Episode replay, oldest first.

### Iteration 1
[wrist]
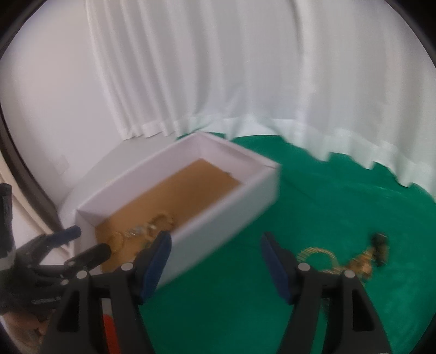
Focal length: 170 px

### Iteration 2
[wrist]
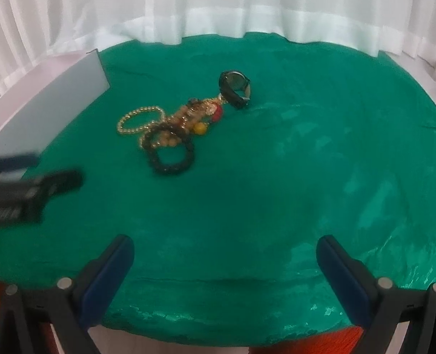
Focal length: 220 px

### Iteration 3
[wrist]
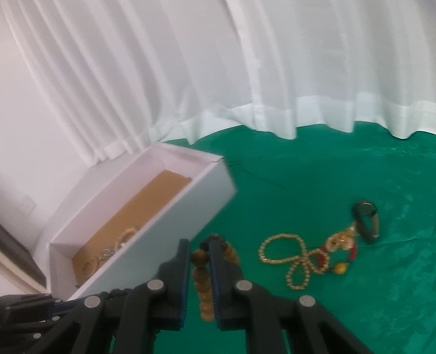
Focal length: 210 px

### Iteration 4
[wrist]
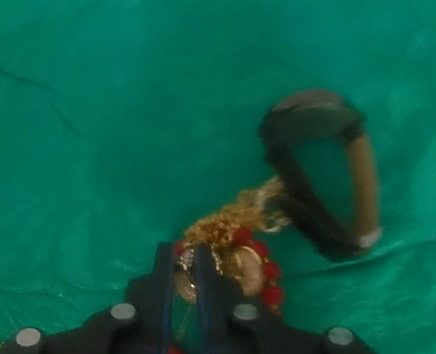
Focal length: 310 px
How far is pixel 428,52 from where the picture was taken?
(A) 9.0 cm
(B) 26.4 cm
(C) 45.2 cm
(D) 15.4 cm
D
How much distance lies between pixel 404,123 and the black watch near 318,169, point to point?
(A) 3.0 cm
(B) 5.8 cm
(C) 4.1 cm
B
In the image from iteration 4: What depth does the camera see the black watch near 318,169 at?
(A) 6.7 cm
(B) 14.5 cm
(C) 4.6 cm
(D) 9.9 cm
B
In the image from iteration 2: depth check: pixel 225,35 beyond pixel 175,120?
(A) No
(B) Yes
B
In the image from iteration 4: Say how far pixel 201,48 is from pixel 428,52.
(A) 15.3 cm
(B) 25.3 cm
A
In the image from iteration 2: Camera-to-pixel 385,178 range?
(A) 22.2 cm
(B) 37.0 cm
A
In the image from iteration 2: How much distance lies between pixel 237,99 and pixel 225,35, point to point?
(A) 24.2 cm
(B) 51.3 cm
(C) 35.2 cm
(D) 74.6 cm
C
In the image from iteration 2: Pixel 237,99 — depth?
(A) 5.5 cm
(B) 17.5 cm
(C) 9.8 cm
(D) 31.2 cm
D
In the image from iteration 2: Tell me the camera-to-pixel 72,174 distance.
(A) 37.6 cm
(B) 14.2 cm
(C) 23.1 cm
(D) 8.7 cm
B
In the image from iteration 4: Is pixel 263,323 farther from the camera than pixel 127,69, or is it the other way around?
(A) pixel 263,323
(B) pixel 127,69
B
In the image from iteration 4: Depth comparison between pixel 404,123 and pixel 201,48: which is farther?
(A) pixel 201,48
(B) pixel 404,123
A
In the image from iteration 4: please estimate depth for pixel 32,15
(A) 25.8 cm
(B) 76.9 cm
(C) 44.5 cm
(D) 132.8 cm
A
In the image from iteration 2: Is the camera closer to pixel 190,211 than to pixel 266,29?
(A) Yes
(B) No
A
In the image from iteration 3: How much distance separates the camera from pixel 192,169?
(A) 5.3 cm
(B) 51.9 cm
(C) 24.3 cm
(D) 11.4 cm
B
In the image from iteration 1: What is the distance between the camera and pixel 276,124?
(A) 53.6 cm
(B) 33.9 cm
A
